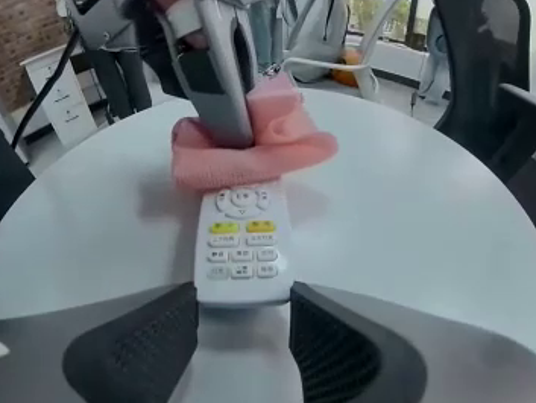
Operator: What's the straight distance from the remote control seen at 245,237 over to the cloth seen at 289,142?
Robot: 6.8 cm.
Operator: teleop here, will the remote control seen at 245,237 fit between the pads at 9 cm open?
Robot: Yes.
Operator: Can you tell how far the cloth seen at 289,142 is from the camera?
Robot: 14.8 cm.
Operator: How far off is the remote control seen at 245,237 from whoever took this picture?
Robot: 12.2 cm.
